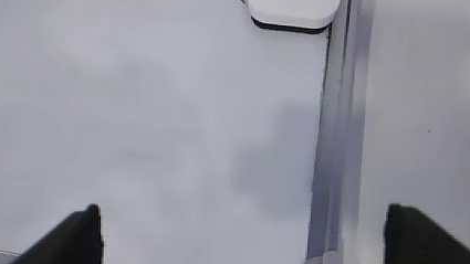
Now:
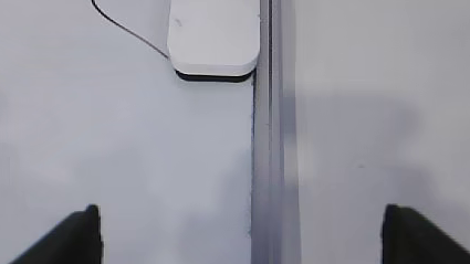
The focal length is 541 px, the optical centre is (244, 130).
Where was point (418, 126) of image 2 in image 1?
out of view
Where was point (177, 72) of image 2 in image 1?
[253, 19]
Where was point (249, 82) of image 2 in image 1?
[324, 34]
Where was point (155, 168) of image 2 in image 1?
[226, 114]
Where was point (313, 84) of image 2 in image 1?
[389, 41]
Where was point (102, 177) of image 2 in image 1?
[175, 117]
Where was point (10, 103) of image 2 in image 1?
[94, 36]
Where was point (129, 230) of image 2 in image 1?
[198, 171]
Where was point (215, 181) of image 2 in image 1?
[282, 133]
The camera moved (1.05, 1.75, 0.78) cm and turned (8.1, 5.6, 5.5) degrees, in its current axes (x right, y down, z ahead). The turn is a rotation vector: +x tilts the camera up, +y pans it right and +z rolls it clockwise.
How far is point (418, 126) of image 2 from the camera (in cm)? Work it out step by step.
Match in image 1: out of view, so can't triangulate
Estimated depth ≈ 36.1 cm
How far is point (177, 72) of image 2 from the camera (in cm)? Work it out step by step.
Match in image 1: (253, 19)
Lens distortion: small
With the camera's turn undone = (253, 19) rotated by (-8.1, -5.6, -5.5) degrees = (193, 99)
Disparity in y = 99 − 72 = 27 px
Pixels from centre = 99 − 130 = -31 px
Depth = (focal length × move down − pixels from centre × move ahead) / disparity = (541 × 1.75 − (-31) × 0.78) / 27 = (946.75 − (-24.18)) / 27 = 970.93 / 27 = 36.0 cm
